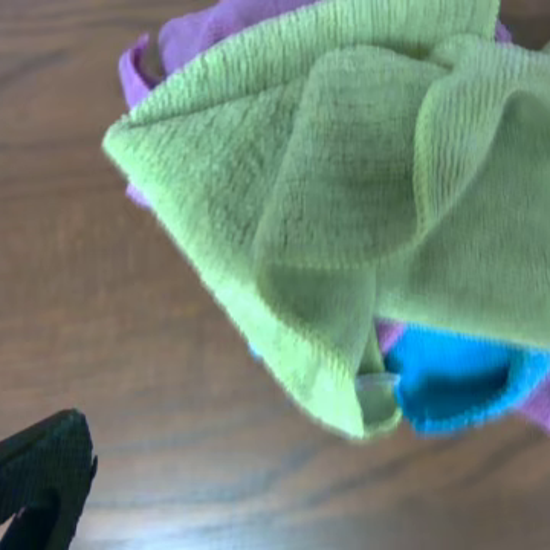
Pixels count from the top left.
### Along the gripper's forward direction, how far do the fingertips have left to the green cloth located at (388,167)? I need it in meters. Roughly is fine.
Approximately 0.08 m.

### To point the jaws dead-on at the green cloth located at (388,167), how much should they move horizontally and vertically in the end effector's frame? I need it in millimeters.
Right by 19 mm; up by 36 mm.

